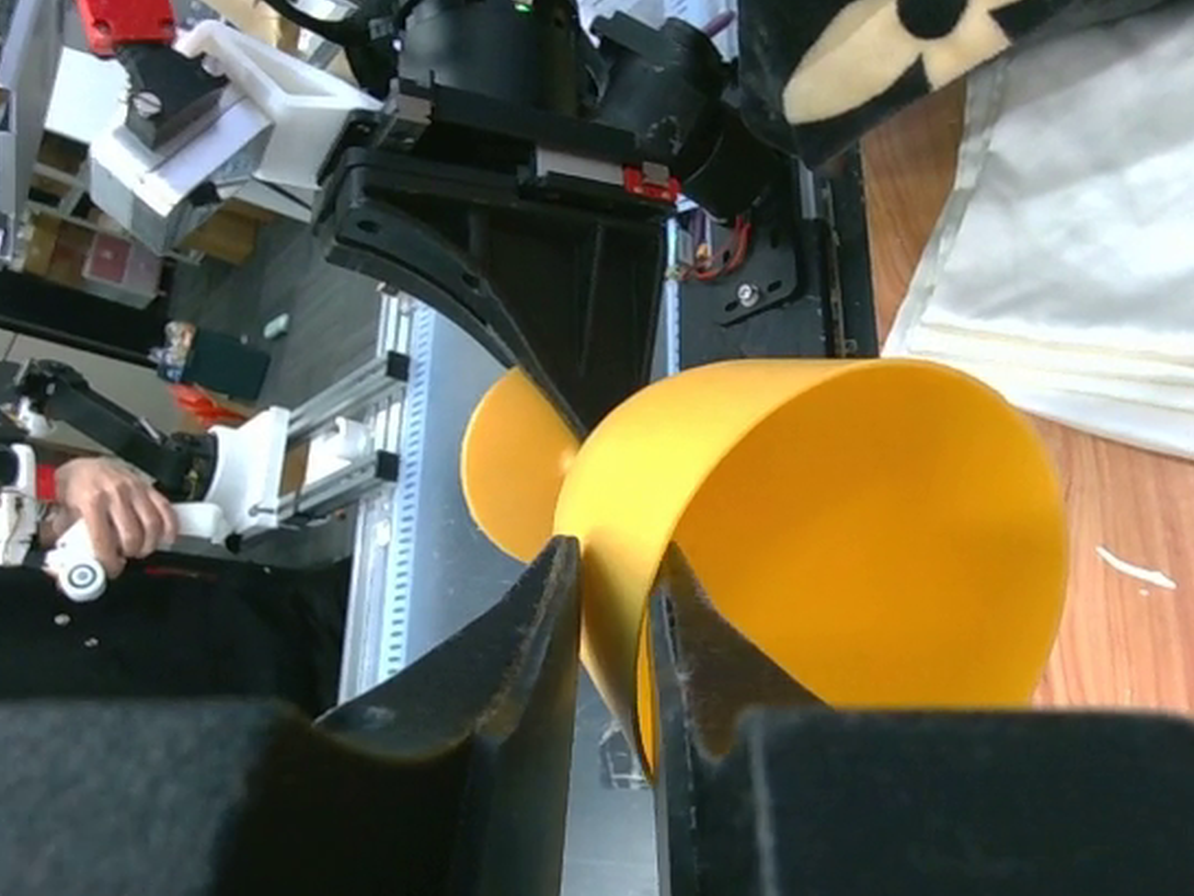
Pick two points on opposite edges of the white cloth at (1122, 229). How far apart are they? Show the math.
True size ≈ 19.2 cm
Edges: (1122, 23), (1122, 439)
Size in the image = 439 − 23 = 416 px
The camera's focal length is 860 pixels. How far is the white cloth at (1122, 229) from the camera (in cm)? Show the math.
Depth = focal length × true size ÷ size in the image = 860 × 19.2 ÷ 416 = 39.7 cm
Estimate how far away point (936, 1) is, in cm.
34.2
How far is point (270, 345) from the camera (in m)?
3.750
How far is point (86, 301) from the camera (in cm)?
393.9
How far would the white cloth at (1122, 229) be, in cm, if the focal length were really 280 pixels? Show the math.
Depth = focal length × true size ÷ size in the image = 280 × 19.2 ÷ 416 = 12.9 cm
